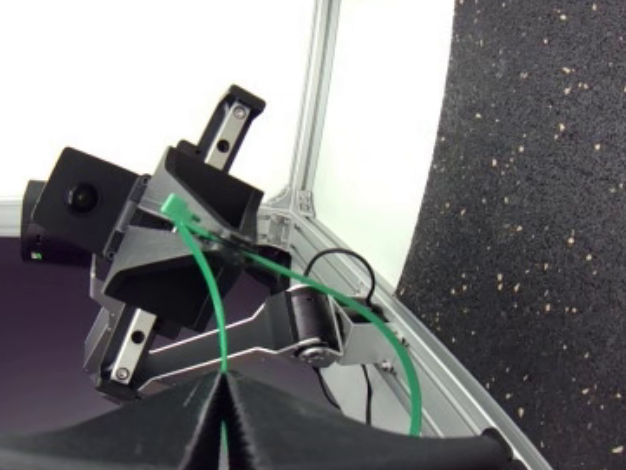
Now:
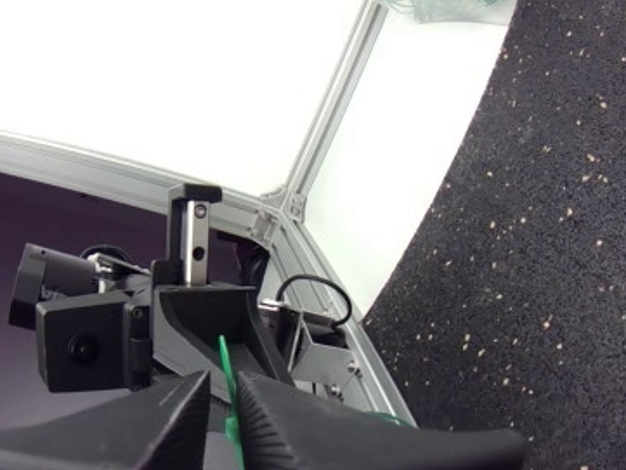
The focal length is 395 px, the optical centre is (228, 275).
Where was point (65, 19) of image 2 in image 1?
[37, 76]
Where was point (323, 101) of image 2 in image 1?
[304, 95]
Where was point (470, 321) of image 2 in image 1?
[498, 261]
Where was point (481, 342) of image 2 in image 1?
[514, 277]
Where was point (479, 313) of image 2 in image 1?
[504, 250]
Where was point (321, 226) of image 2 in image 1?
[333, 215]
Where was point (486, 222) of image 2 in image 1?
[488, 162]
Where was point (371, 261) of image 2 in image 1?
[386, 228]
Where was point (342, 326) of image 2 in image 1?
[375, 301]
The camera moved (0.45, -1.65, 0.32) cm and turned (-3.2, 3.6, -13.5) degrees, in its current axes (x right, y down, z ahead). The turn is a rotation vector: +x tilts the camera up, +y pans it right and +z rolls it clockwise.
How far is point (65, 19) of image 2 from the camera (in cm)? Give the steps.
In image 1: (37, 76)
Lens distortion: too large to triangulate
Estimated depth ≈ 55.8 cm
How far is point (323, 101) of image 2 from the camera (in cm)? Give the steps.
In image 1: (304, 95)
Lens distortion: too large to triangulate
Estimated depth ≈ 67.9 cm
